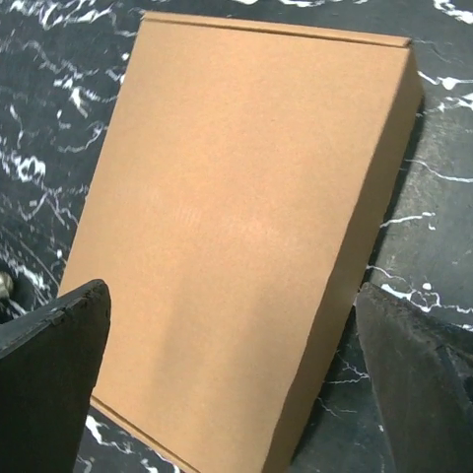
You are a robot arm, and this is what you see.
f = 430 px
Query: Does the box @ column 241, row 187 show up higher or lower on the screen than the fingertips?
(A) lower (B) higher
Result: B
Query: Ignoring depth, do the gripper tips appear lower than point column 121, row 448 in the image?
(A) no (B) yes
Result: A
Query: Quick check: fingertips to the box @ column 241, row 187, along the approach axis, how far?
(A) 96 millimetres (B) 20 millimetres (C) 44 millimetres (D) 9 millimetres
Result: A
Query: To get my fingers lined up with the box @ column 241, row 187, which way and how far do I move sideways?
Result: Right: 4 millimetres.
